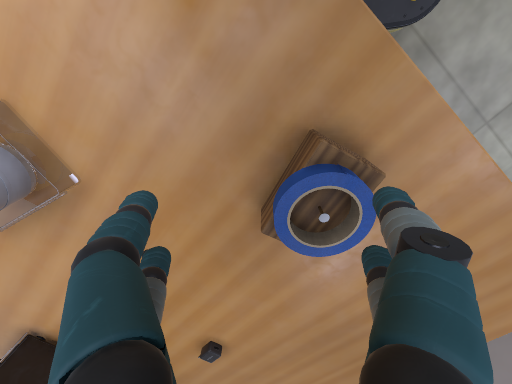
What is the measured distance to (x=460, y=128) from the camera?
0.901 feet

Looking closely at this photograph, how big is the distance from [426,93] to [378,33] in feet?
0.30

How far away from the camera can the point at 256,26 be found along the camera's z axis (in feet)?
0.76

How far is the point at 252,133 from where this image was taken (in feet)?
0.93

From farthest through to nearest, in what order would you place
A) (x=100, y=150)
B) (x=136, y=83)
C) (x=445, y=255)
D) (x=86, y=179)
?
(x=86, y=179) → (x=100, y=150) → (x=136, y=83) → (x=445, y=255)

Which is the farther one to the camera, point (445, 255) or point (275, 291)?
point (275, 291)

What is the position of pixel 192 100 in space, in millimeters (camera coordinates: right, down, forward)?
(-78, -113, 267)

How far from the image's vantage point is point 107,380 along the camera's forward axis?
35mm

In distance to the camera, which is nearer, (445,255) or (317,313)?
(445,255)

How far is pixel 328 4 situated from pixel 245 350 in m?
0.65

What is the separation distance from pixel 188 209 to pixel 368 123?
0.28 metres

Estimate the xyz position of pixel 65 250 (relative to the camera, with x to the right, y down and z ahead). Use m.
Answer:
(-0.340, 0.104, 0.386)

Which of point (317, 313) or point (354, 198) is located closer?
point (354, 198)

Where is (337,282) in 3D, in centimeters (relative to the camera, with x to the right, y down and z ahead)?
(15.3, 17.0, 40.6)

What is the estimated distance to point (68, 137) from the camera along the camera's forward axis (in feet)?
0.96

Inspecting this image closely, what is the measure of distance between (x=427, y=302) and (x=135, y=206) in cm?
10.7

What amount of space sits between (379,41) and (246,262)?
36.1 centimetres

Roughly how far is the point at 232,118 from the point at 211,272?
0.916 ft

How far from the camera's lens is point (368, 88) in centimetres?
25.6

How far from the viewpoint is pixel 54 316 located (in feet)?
1.56

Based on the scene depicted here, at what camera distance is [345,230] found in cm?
25.9

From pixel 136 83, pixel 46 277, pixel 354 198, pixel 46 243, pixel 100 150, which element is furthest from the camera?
pixel 46 277

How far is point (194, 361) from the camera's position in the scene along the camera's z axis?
548 mm
